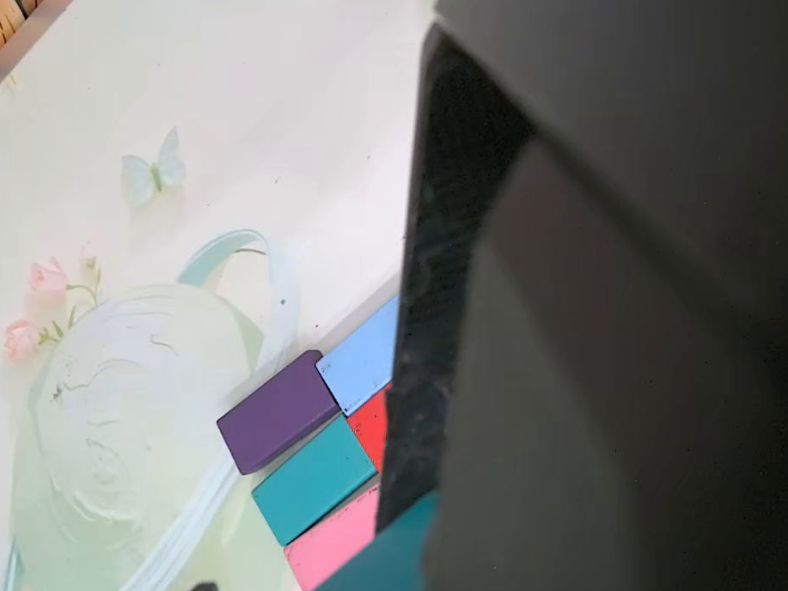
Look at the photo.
Input: Let me know the depth of the teal block at column 326, row 470. (in centimetres) Return JSON.
Output: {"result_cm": 27.2}
Input: Can I get the width of the teal block at column 326, row 470 (centimetres)? Return JSON.
Output: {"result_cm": 3.1}
Input: Next: overall length of the teal block at column 326, row 470. (in centimetres) Return JSON.
Output: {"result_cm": 5.9}
